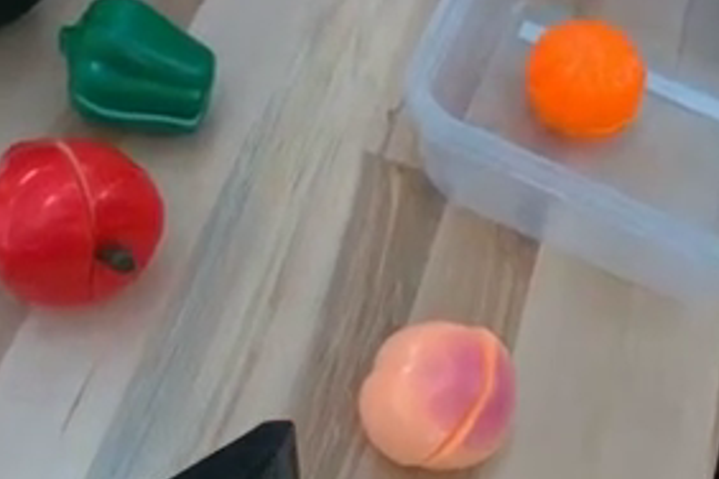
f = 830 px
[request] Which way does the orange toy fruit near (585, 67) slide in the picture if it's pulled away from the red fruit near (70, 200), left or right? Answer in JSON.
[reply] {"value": "right"}
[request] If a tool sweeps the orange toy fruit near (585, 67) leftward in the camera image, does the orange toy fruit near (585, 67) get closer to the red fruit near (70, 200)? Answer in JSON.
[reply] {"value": "yes"}
